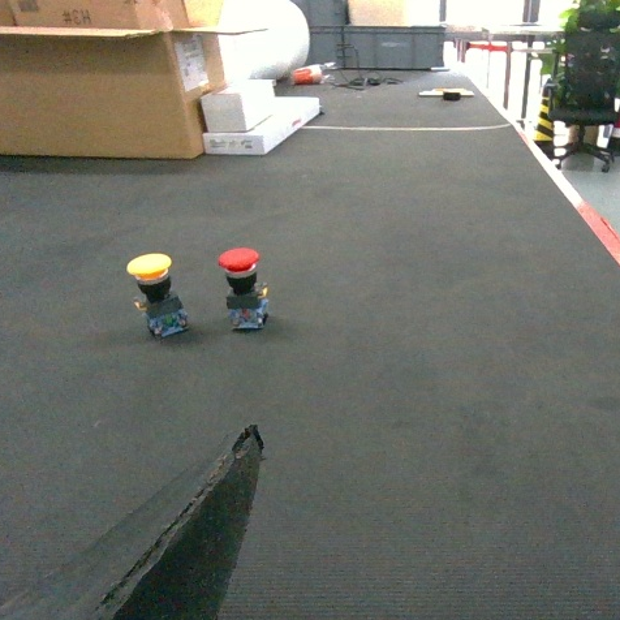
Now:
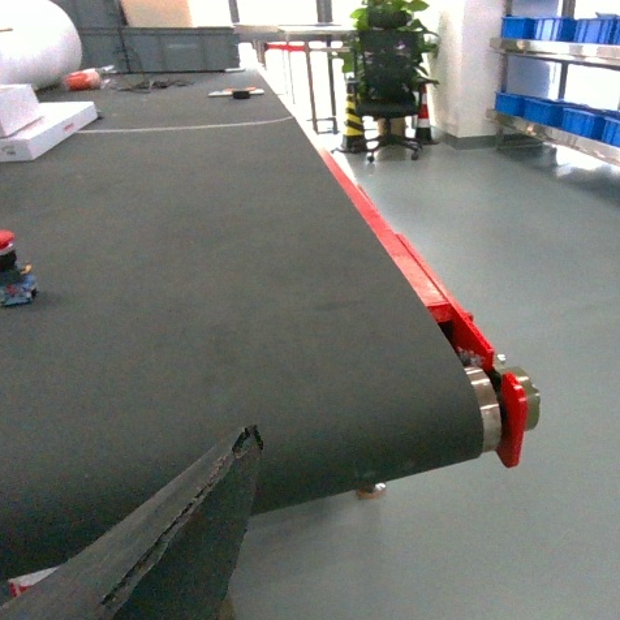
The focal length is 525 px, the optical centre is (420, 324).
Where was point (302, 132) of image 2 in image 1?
[524, 143]
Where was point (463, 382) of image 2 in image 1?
out of view
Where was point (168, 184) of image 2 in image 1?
[390, 193]
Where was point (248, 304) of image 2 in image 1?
[499, 376]
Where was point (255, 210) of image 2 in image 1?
[487, 238]
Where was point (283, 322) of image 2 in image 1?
[549, 415]
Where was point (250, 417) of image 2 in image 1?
[532, 583]
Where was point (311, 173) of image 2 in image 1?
[543, 196]
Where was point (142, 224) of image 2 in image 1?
[367, 241]
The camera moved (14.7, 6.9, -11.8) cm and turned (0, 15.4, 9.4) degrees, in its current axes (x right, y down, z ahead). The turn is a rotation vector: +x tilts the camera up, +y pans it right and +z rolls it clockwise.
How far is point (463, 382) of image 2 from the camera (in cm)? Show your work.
In image 1: out of view, so can't triangulate
Estimated depth ≈ 48.8 cm
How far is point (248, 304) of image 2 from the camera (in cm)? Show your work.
In image 1: (499, 376)
Lens distortion: small
Corrected for the turn = (499, 376) rotated by (0, -15.4, -9.4) degrees = (365, 374)
Shift in x = 365 − 248 = 117 px
Pixels from centre = 365 − 420 = -55 px
Depth = (focal length × move right − pixels from centre × move ahead) / shift = (525 × 14.7 − (-55) × (-11.8)) / 117 = (7717.5 − 649) / 117 = 7068.5 / 117 = 60.4 cm
